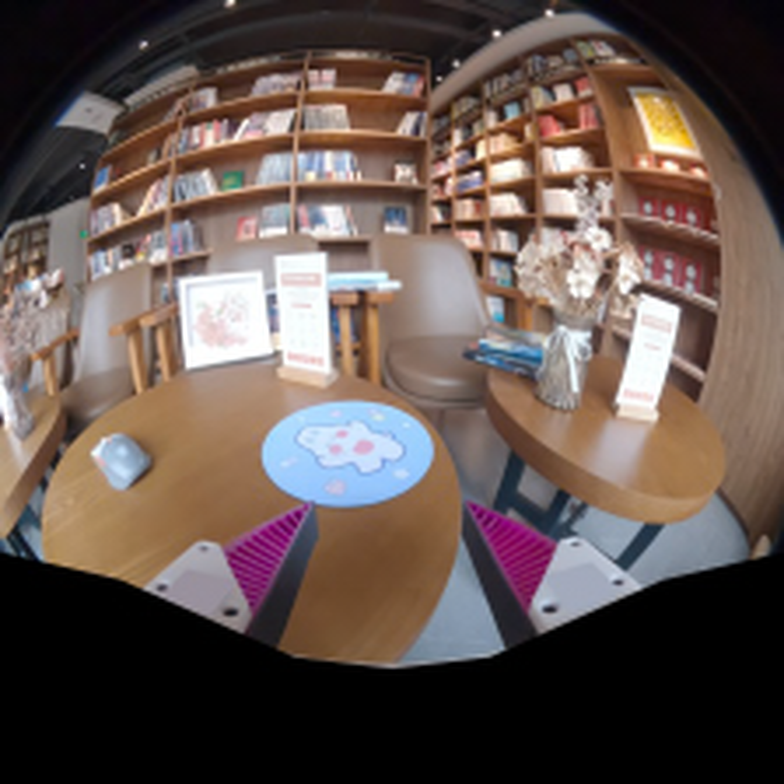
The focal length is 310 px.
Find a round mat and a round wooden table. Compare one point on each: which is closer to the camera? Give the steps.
Round mat: at (348, 449), depth: about 34.5 cm
Round wooden table: at (211, 526), depth: about 22.7 cm
Comparison: 22.7 < 34.5
Closer to the camera: round wooden table
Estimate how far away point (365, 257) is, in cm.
204.5
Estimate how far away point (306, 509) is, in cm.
13.9
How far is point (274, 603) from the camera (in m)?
0.08
